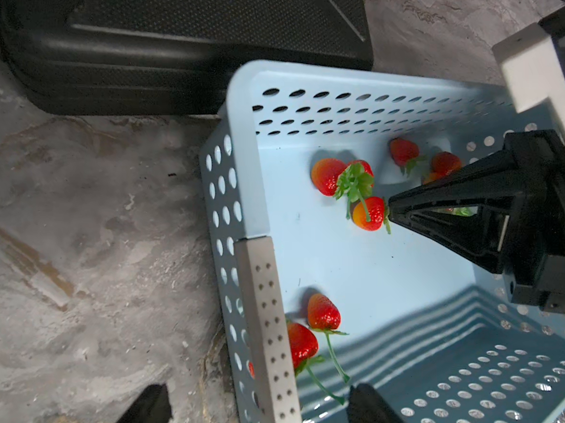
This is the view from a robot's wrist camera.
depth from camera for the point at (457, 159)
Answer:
0.318 meters
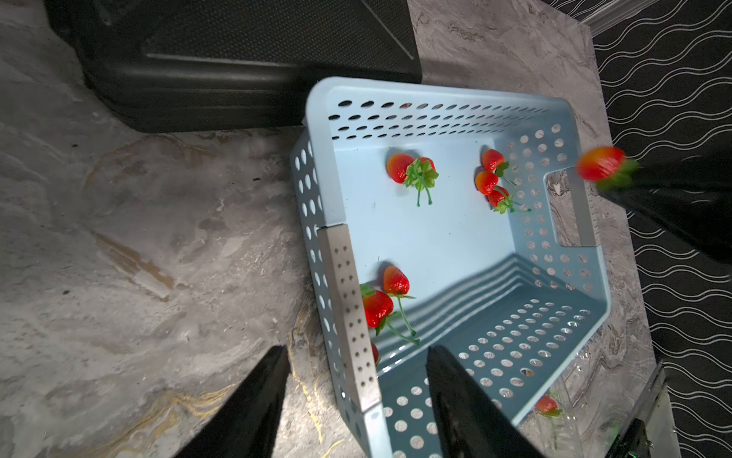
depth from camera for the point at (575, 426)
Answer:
0.367 meters
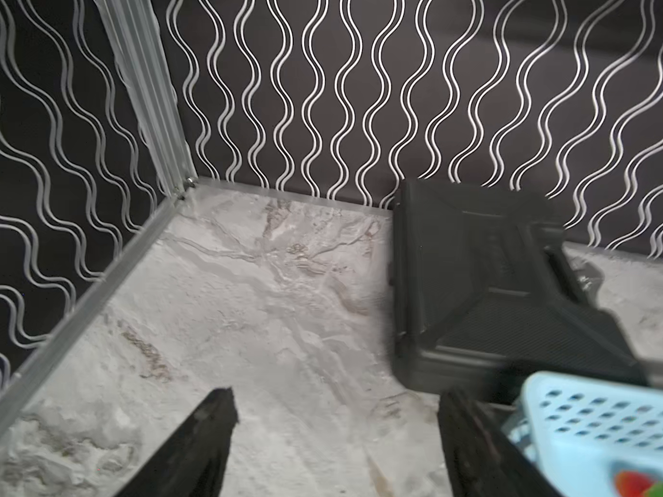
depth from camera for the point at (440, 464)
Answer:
0.259 meters
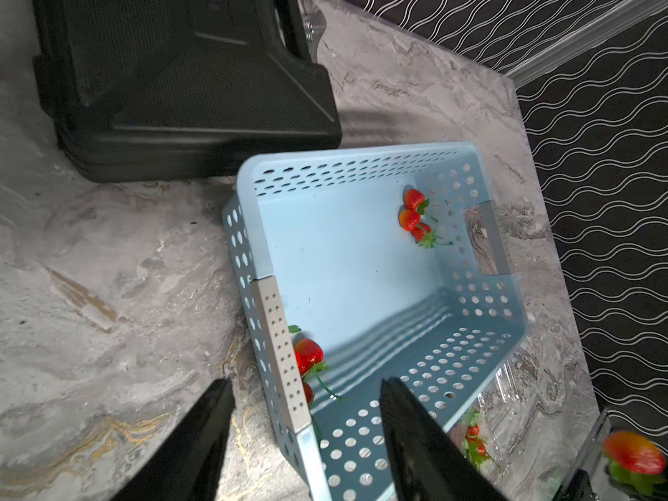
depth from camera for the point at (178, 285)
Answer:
0.197 meters
